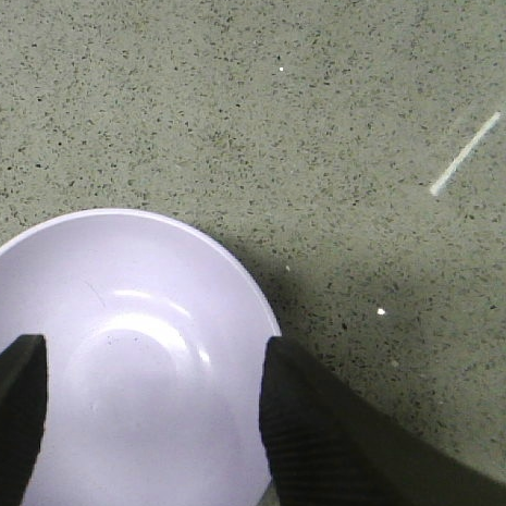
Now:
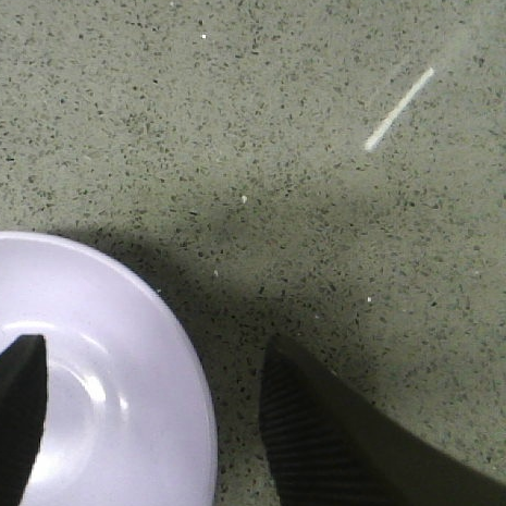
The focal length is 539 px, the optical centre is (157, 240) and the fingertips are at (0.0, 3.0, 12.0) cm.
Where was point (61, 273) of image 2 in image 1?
[159, 248]
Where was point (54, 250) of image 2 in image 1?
[157, 226]
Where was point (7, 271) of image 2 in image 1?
[114, 245]
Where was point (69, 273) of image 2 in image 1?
[166, 248]
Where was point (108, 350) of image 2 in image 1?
[193, 320]
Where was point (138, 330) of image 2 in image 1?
[223, 301]
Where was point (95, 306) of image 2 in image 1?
[185, 279]
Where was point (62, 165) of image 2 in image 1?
[156, 172]
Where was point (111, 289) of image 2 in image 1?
[202, 262]
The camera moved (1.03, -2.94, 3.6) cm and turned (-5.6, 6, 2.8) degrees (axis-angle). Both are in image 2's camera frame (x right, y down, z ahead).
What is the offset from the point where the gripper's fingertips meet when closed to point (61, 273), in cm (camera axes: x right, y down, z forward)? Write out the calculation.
Same point in image 1: (159, 248)
Lens distortion: small
Without the rotation = (159, 248) rotated by (5.6, -6, -2.8) degrees = (101, 196)
Parallax in y = 196 - 273 = -77 px
Pixels from centre = 196 - 240 = -44 px
Depth = (focal length · move down - pixels from centre · move ahead) / parallax = (539 · (-2.94) - (-44) · 3.6) / (-77) = (-1584.66 - (-158.4)) / (-77) = -1426.26 / (-77) = 18.5 cm
Right of the camera = (x - centre x) · depth / focal length = (61 - 157) · 18.5 / 539 = -3.3 cm
Down from the camera = (y - centre y) · depth / focal length = (273 - 240) · 18.5 / 539 = 1.1 cm
From the fingertips = (right, down, depth) - fingertips = (-3.3, 1.1, 18.5) - (0.0, 3.0, 12.0) = (-3.3, -1.9, 6.5) cm
Between the fingers? no
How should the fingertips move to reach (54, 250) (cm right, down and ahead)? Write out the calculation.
Same point in image 1: (157, 226)
Lens distortion: small
Without the rotation = (157, 226) rotated by (5.6, -6, -2.8) degrees = (98, 174)
Parallax in y = 174 - 250 = -76 px
Pixels from centre = 174 - 240 = -66 px
Depth = (focal length · move down - pixels from centre · move ahead) / parallax = (539 · (-2.94) - (-66) · 3.6) / (-76) = (-1584.66 - (-237.6)) / (-76) = -1347.06 / (-76) = 17.7 cm
Right of the camera = (x - centre x) · depth / focal length = (54 - 157) · 17.7 / 539 = -3.4 cm
Down from the camera = (y - centre y) · depth / focal length = (250 - 240) · 17.7 / 539 = 0.3 cm
From the fingertips = (right, down, depth) - fingertips = (-3.4, 0.3, 17.7) - (0.0, 3.0, 12.0) = (-3.4, -2.7, 5.7) cm
Between the fingers? no
